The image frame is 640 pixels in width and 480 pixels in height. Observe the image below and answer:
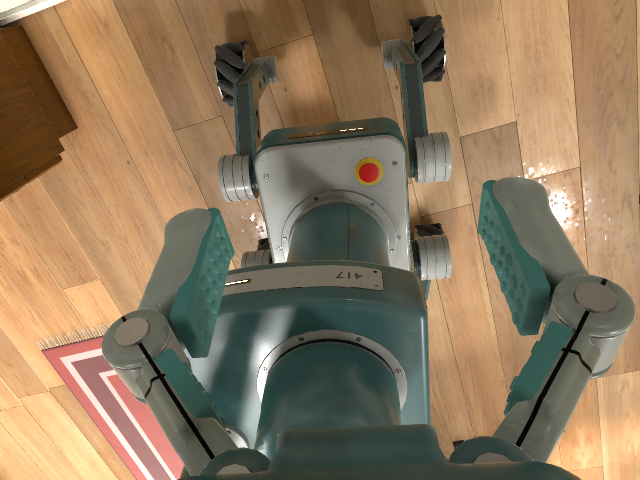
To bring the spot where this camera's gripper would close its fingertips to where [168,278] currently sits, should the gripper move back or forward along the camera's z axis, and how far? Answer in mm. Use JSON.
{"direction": "back", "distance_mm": 17}

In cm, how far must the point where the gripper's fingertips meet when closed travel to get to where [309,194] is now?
72.6

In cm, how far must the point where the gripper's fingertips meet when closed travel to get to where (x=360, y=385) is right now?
36.7

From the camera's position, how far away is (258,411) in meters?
0.563

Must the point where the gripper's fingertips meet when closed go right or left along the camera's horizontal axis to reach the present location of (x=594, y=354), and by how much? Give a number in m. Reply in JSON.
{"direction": "right", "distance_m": 0.038}

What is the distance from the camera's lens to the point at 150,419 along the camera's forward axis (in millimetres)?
1786

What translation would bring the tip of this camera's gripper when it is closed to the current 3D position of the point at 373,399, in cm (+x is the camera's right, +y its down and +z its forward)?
(4.2, 15.0, 33.0)

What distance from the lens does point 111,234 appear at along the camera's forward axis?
143.0 cm

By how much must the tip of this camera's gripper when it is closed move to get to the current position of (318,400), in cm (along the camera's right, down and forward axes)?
(-0.9, 14.9, 32.4)

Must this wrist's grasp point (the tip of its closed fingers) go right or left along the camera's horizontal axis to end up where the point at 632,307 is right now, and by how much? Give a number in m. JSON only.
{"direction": "right", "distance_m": 0.045}

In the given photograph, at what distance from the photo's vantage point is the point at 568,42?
3.695 feet

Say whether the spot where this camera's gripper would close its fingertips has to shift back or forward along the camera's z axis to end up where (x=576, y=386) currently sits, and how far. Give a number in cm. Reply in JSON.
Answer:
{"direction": "back", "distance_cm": 4.2}

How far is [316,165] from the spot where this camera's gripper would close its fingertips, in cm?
70.6

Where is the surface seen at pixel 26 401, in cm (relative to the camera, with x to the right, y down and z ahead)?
(-107.1, 58.9, 178.2)

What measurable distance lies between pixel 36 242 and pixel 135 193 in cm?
36.9

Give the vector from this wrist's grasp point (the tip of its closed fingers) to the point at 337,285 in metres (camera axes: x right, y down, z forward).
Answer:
(0.010, 0.050, 0.381)

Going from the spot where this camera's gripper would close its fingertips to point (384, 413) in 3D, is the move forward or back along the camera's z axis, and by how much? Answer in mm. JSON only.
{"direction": "forward", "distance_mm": 324}

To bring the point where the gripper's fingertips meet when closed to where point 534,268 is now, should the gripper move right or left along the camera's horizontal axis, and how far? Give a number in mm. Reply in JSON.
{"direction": "right", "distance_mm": 33}

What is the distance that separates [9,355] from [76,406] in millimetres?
295

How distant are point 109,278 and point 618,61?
1.493 m
